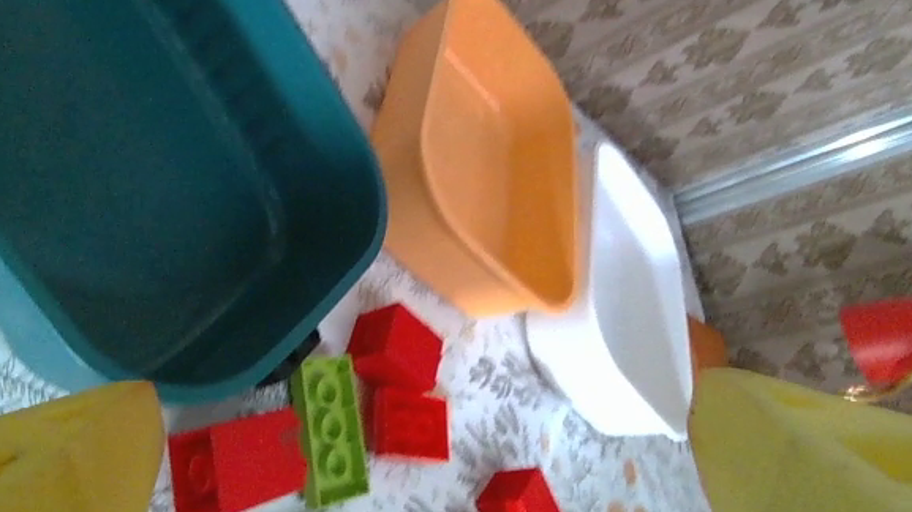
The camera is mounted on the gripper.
> Please say which is farther from the gripper's fingertips: the dark teal tub near column 139, row 168 or the orange tub near column 473, row 131.
The orange tub.
> Which lateral direction increases the gripper's distance from the lime green brick near column 324, row 400?
Right.
> Regarding the picture, is the orange tub near column 473, row 131 down or up from the lime green brick near column 324, row 400?
Up.
